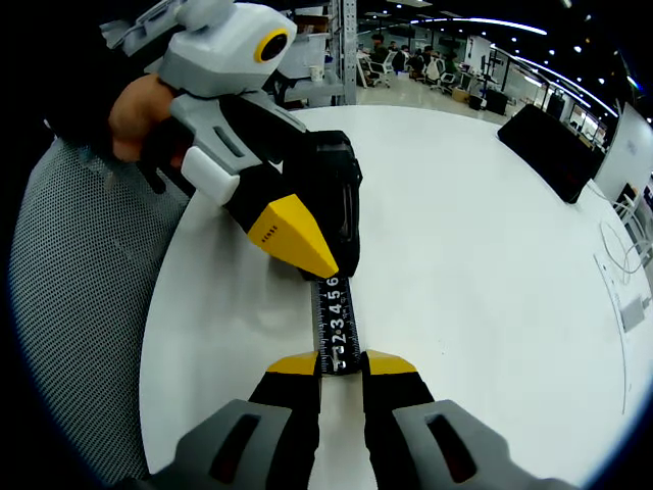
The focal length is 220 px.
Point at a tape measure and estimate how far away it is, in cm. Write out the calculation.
Pixel: (334, 322)
Edge pixels: (315, 328), (354, 322)
Apparent span = sqrt((354 - 315)^2 + (328 - 322)^2) = 39 px
Real span: about 2.4 cm
Distance = focal length * real span / apparent span = 220 * 2.4 / 39 = 13.5 cm
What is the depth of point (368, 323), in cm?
13.8
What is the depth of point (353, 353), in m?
0.114
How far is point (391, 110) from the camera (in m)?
0.379
